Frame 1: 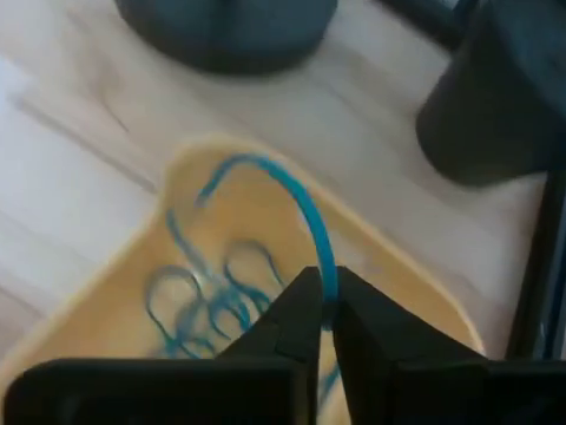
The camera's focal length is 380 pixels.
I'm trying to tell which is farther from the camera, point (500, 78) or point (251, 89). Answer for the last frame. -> Point (251, 89) is further away.
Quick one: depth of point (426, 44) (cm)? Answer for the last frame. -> Point (426, 44) sits about 31.2 centimetres away.
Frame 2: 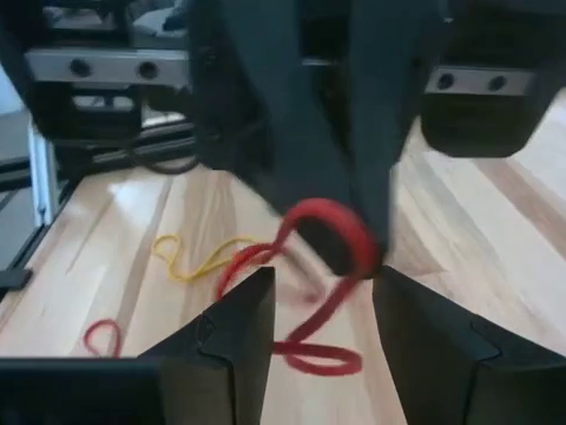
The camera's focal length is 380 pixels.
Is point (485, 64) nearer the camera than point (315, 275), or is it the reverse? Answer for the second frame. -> The closer one is point (485, 64).
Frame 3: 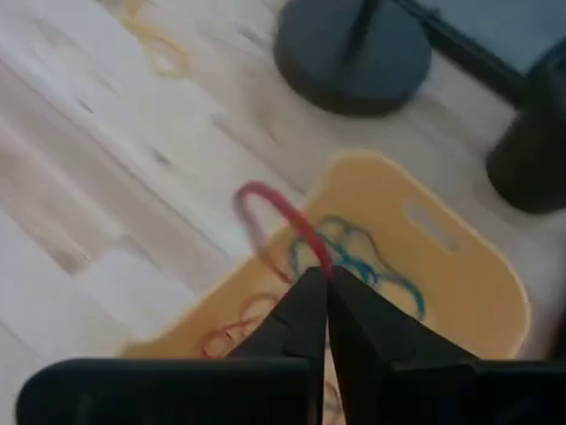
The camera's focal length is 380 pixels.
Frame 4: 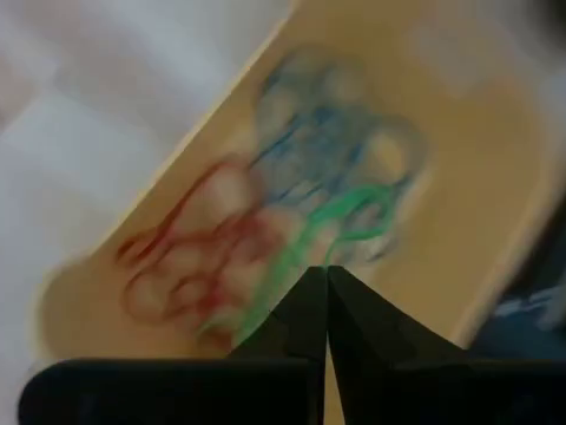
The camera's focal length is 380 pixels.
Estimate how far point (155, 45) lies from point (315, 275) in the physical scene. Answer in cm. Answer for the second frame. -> ~23.9 centimetres
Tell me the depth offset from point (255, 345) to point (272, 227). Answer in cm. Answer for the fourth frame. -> Looks like 15.8 centimetres.
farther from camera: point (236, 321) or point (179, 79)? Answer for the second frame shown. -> Point (179, 79) is farther.
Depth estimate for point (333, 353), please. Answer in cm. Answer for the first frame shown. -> 20.1 centimetres, roughly.
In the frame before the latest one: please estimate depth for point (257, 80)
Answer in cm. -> It's roughly 34.9 centimetres from the lens.
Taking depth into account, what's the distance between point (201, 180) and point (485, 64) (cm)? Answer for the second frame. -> Approximately 39.8 centimetres.
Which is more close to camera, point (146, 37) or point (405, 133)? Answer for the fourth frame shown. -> Point (146, 37) is in front.
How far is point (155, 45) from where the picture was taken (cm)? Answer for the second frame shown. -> Depth: 12.3 centimetres.
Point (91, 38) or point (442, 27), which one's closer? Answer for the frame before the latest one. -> Going with point (91, 38).
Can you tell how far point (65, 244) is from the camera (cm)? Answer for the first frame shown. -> Roughly 19.0 centimetres from the viewpoint.
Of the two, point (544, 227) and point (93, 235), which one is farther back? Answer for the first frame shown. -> I'd go with point (544, 227).
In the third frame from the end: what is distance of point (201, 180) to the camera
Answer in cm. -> It's roughly 49.0 centimetres from the lens.
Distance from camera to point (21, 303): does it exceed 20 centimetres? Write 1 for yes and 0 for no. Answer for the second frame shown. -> 1
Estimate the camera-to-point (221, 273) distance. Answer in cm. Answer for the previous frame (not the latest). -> Roughly 27.0 centimetres.
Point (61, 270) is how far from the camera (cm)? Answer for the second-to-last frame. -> Roughly 25.3 centimetres from the viewpoint.
